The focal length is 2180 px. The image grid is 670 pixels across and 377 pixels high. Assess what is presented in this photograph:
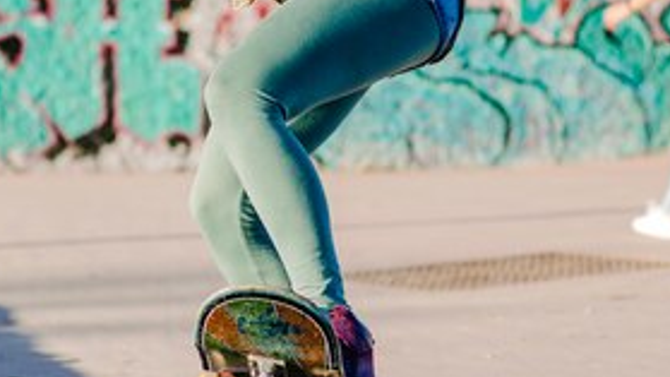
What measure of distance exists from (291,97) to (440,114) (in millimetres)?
10284

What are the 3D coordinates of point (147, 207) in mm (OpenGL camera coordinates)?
(-1072, -109, -12433)

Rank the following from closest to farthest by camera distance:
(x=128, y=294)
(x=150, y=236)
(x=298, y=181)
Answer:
(x=298, y=181) → (x=128, y=294) → (x=150, y=236)

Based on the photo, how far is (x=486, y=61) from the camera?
14830 mm

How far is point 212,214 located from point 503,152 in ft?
33.3

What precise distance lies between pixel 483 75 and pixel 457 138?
459 millimetres

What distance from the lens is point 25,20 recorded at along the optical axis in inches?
555

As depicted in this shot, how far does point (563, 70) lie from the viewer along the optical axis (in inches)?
590

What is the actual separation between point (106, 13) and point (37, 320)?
6383mm

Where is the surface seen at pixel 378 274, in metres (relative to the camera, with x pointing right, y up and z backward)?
(0.19, -0.37, -9.41)

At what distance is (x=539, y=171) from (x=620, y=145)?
2.85ft

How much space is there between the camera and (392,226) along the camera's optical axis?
37.7 ft

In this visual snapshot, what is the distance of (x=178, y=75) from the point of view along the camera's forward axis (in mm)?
14413

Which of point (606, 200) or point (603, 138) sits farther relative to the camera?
point (603, 138)

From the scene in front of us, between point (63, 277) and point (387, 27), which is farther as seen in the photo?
point (63, 277)

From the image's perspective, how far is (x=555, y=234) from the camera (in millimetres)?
10938

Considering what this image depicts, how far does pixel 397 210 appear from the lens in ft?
40.6

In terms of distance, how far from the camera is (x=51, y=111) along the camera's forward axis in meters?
14.2

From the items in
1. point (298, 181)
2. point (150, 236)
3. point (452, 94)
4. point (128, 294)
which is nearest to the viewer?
point (298, 181)

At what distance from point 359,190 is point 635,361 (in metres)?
6.67

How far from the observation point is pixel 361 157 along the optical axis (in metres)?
14.8

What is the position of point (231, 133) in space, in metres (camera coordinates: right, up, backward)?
(-0.21, 0.11, -4.51)

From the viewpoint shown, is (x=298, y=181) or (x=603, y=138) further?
(x=603, y=138)
